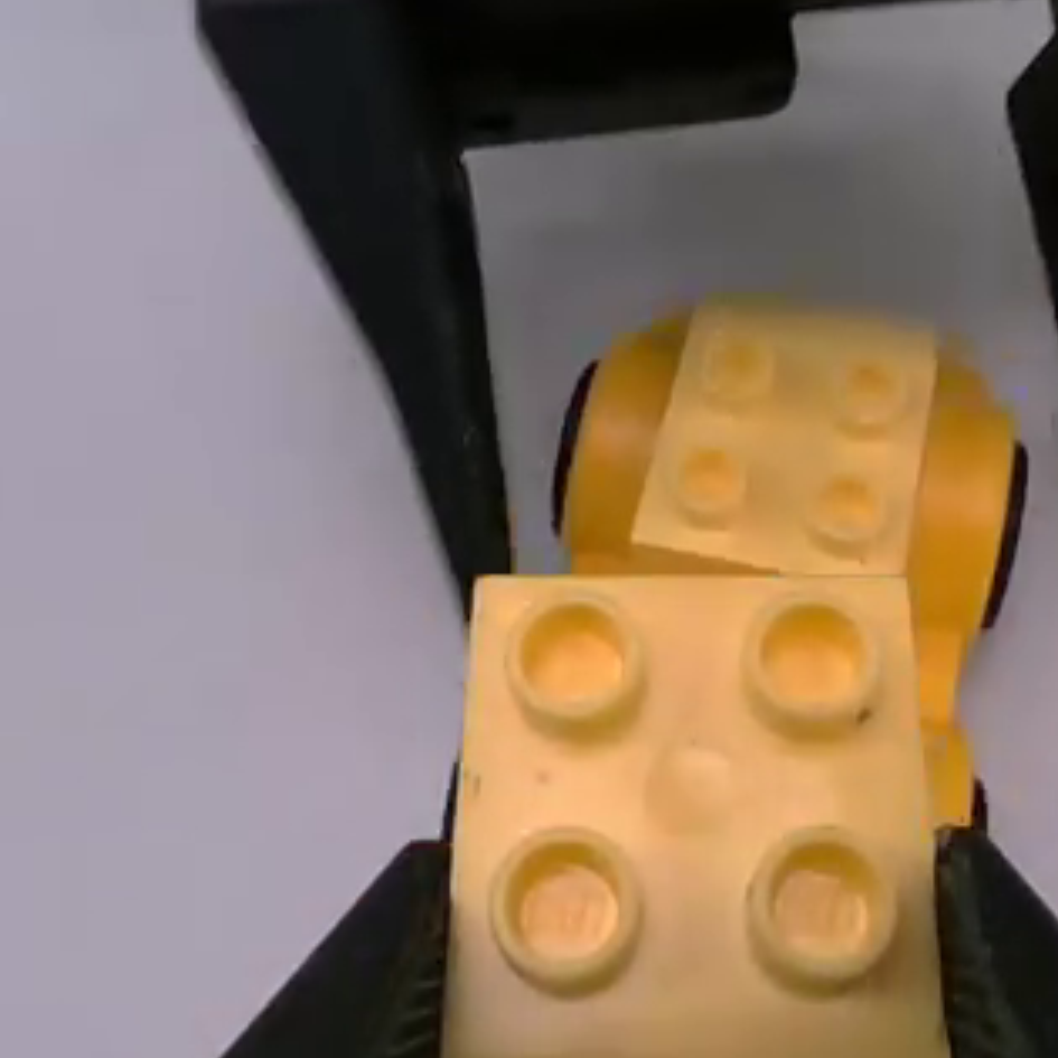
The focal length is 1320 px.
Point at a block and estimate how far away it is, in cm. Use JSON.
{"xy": [696, 1032], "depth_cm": 8.4}
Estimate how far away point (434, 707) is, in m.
0.184
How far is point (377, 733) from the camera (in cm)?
18.2
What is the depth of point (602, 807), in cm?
8.9
